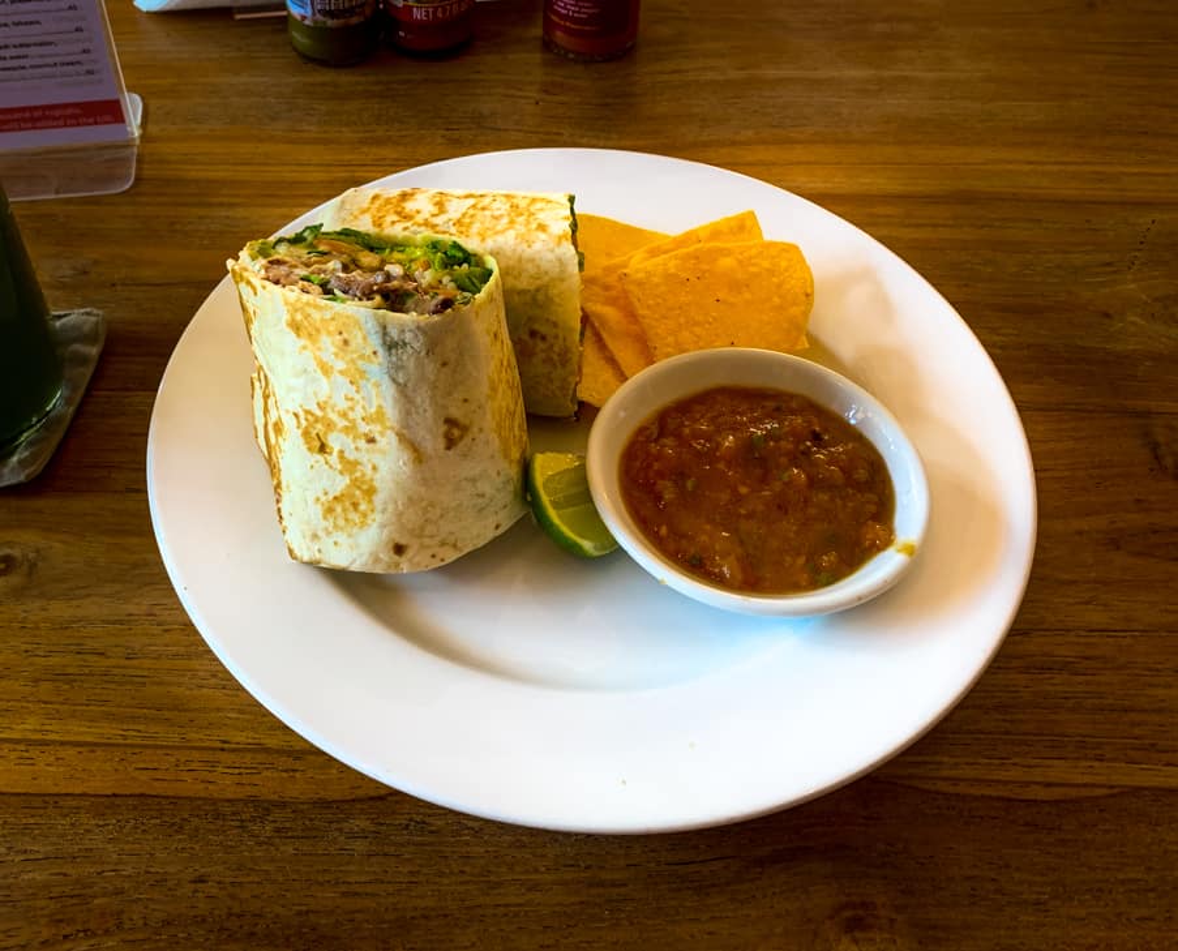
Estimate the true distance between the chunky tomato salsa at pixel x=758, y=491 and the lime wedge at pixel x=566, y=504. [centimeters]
About 5.6 cm.
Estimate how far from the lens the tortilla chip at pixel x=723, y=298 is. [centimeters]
About 51.1 cm.
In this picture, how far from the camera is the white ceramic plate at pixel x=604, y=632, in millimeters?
About 450 mm.
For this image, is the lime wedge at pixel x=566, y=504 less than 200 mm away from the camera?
No.
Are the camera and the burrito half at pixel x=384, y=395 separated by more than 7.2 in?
Yes.
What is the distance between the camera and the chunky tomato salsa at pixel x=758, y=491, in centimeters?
About 45.4 cm.
